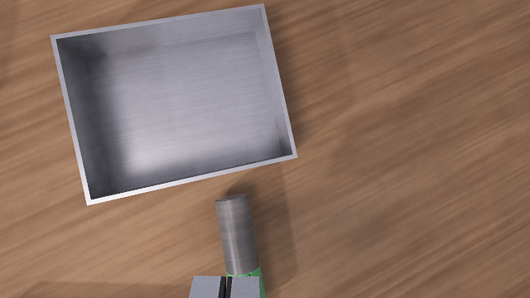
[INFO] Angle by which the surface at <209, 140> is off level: 0 degrees
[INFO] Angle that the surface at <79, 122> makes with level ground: 90 degrees
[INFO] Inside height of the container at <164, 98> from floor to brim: 3cm
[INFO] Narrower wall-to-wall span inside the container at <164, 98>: 8cm
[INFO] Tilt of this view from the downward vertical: 8 degrees
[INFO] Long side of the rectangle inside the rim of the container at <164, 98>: 11cm
